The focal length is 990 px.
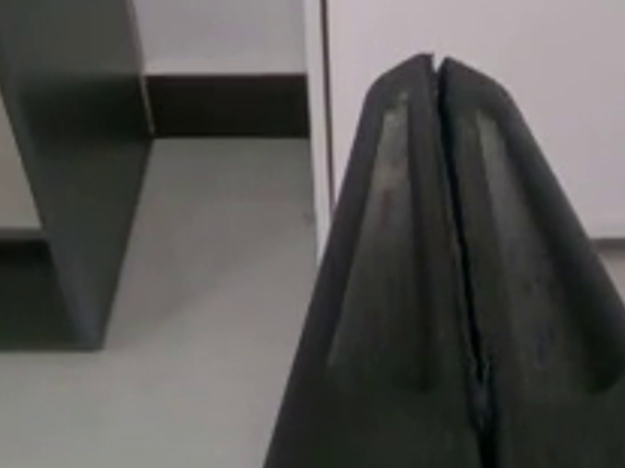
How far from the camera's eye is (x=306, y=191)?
78.8 cm

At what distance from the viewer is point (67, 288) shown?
2.139 ft

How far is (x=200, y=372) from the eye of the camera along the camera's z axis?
68.9 centimetres

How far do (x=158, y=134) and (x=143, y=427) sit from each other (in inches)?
10.60

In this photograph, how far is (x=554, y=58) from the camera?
504mm

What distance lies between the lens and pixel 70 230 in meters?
0.634

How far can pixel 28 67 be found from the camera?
55.0 cm

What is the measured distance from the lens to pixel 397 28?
49.4 cm

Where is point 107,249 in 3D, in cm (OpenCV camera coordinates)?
(-14.2, 0.9, 71.3)

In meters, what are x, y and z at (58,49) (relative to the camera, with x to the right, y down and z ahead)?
(-0.149, -0.110, 0.595)

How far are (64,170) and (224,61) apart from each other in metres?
0.217

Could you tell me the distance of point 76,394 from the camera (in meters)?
0.682

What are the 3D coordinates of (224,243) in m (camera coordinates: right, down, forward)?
(-0.065, 0.005, 0.758)

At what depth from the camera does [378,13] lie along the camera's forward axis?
0.486 m
